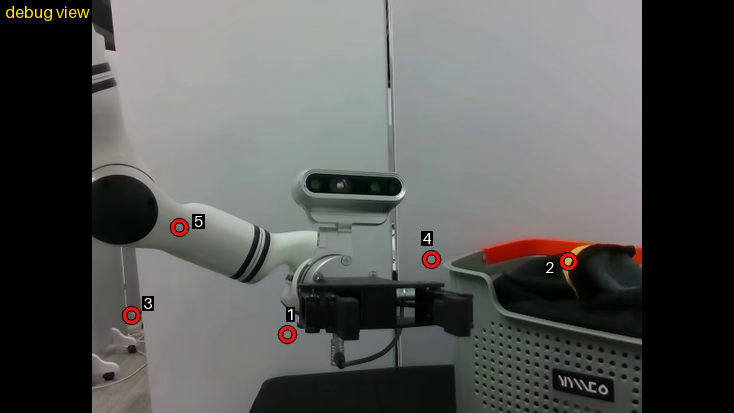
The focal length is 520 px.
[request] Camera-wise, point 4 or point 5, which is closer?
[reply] point 5
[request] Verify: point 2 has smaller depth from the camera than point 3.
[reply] Yes.
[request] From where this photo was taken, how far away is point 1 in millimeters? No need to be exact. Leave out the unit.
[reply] 757
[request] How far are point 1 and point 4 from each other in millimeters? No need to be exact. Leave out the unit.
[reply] 234
